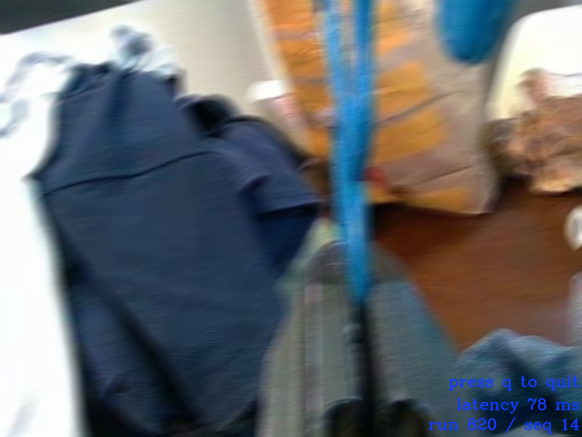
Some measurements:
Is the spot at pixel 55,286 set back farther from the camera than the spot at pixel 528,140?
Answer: No.
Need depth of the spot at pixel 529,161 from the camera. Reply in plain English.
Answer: 17.3 in or so.
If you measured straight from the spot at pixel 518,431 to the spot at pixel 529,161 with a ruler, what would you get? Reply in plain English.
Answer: Around 11.2 in, point to point.
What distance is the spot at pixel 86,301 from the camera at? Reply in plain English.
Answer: Roughly 11.0 in from the viewpoint.
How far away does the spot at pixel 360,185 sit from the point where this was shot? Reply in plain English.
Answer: 3.7 in or so.
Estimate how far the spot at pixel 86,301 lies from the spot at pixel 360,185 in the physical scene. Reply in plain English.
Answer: I get 9.3 in.
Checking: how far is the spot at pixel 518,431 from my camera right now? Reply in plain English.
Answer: The depth is 9.2 in.
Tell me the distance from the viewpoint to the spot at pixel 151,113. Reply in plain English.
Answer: The camera is 13.6 in from the spot at pixel 151,113.
